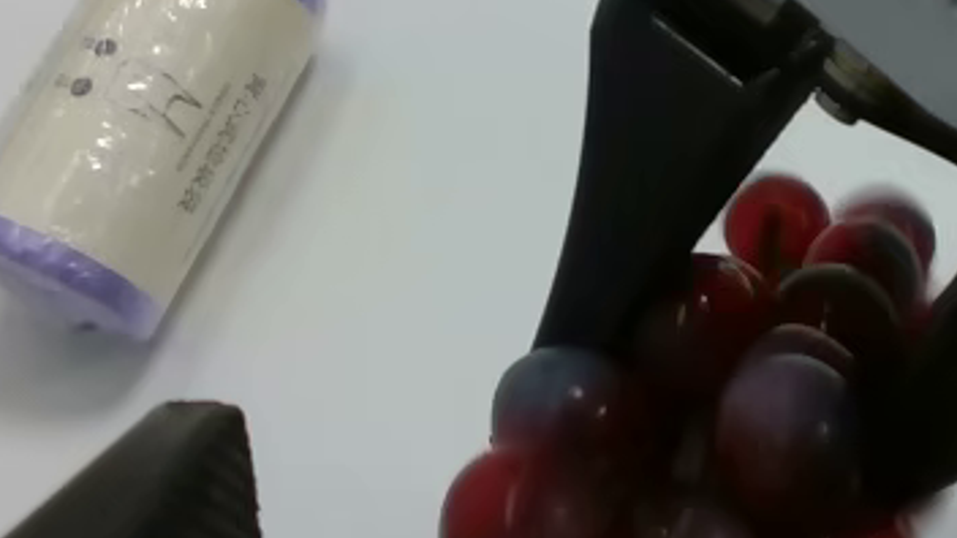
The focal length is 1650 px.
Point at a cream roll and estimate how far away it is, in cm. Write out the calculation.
Pixel: (131, 118)
Opposite edges: (42, 63), (244, 176)
Span in pixels = sqrt((244 - 42)**2 + (176 - 63)**2) = 231 px
Real span ~ 6.4 cm
Distance = focal length * real span / span in pixels = 1650 * 6.4 / 231 = 45.7 cm
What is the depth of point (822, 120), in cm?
50.8
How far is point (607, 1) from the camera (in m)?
0.208
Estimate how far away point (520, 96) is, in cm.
51.8
